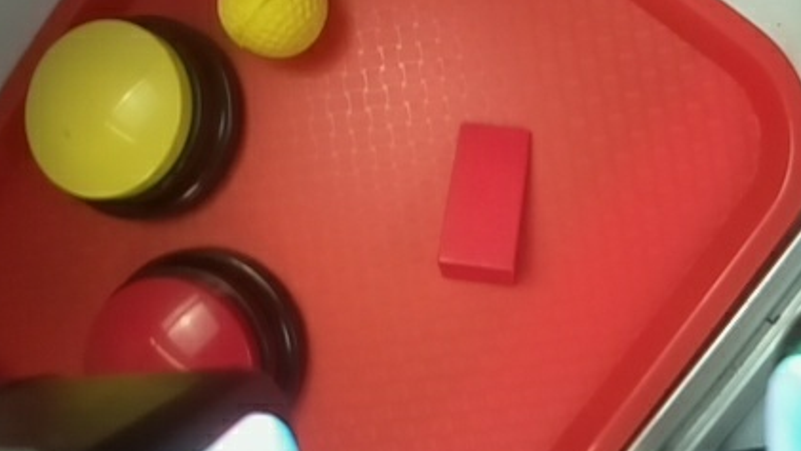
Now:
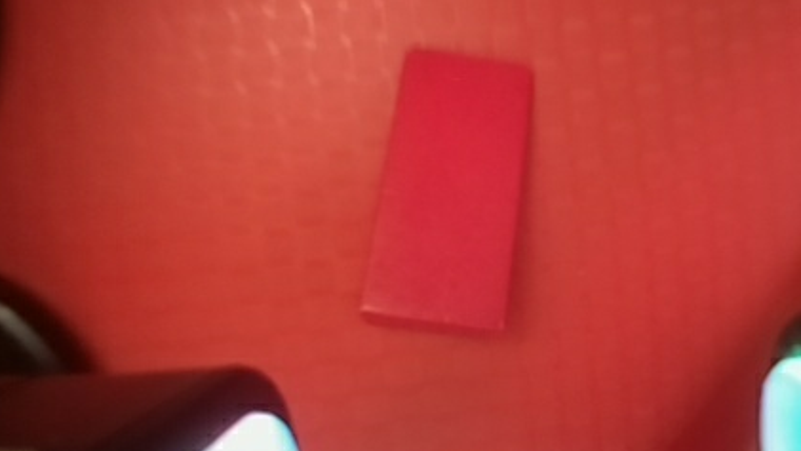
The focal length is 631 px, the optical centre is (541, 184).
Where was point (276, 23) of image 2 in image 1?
[391, 112]
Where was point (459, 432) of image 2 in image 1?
[495, 342]
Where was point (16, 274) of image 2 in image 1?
[250, 253]
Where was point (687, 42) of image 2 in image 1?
[622, 110]
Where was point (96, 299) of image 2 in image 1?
[294, 266]
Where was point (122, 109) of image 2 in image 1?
[310, 161]
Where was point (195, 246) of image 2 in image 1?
[348, 235]
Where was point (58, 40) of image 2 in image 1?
[274, 126]
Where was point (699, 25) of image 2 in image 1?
[628, 99]
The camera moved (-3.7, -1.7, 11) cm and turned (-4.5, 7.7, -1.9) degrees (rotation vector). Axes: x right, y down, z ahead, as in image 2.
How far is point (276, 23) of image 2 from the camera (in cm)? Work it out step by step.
Same point in image 1: (391, 112)
Lens distortion: small
Without the rotation = (391, 112) rotated by (4.5, -7.7, 1.9) degrees = (299, 50)
Disparity in y = 50 − 23 = 27 px
Pixels from centre = 50 − 184 = -134 px
Depth = (focal length × move down − pixels from centre × move ahead) ÷ disparity = (631 × (-1.7) − (-134) × 11) ÷ 27 = (-1072.7 − (-1474)) ÷ 27 = 401.3 ÷ 27 = 14.9 cm
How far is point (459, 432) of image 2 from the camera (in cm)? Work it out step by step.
Same point in image 1: (495, 342)
Lens distortion: small
Without the rotation = (495, 342) rotated by (4.5, -7.7, 1.9) degrees = (405, 290)
Disparity in y = 290 − 432 = -142 px
Pixels from centre = 290 − 184 = 106 px
Depth = (focal length × move down − pixels from centre × move ahead) ÷ disparity = (631 × (-1.7) − 106 × 11) ÷ (-142) = (-1072.7 − 1166) ÷ (-142) = -2238.7 ÷ (-142) = 15.8 cm
